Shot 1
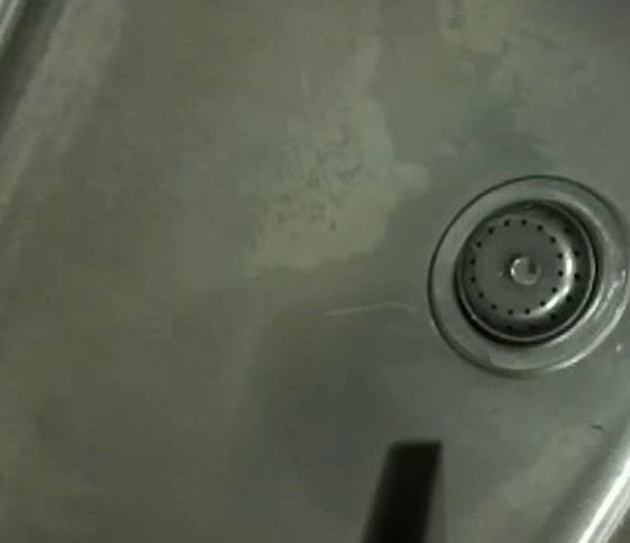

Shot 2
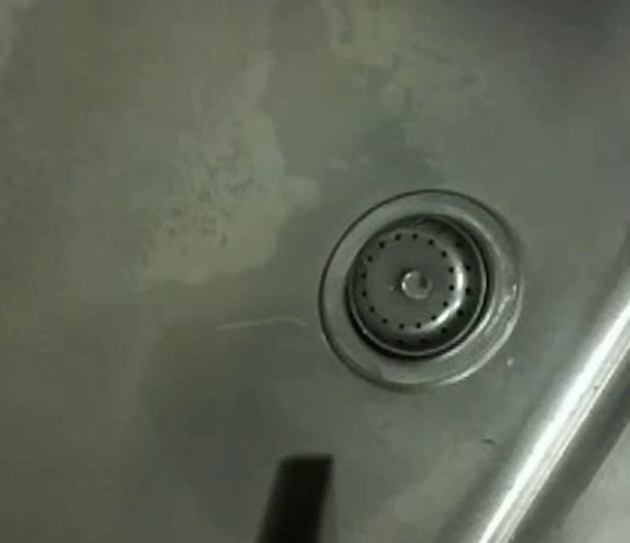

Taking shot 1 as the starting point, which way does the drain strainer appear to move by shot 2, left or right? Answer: Left.
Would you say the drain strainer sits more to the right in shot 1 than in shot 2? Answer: Yes.
